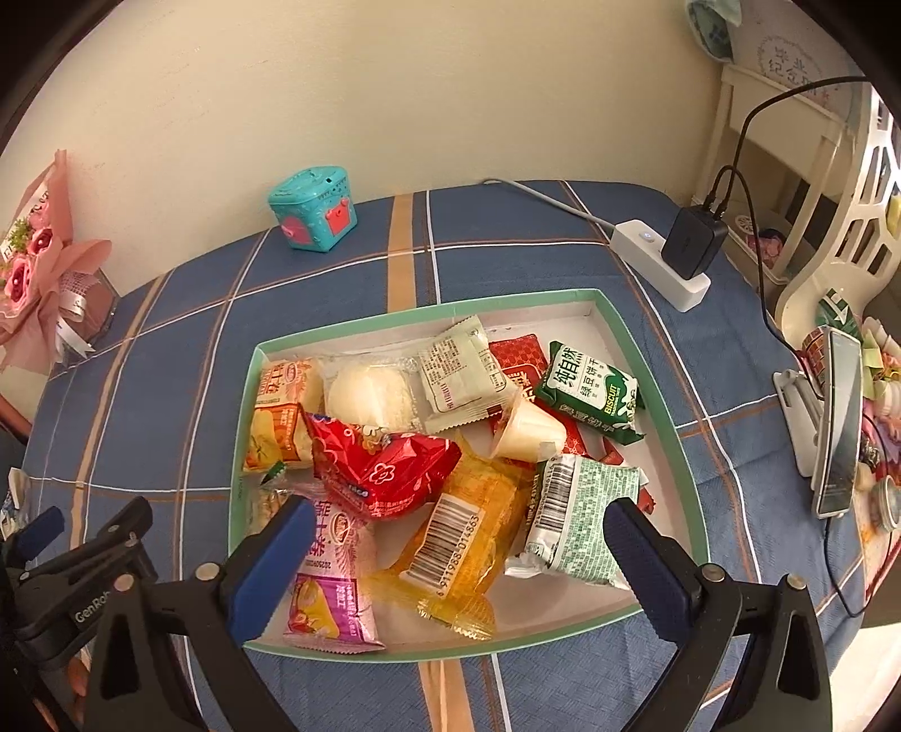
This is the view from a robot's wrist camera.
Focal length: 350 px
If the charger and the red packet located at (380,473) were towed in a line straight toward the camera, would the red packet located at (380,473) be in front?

yes

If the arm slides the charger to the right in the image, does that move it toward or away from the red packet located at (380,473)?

away from

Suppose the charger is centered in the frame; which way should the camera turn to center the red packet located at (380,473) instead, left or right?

left

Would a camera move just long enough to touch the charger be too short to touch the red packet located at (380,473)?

no

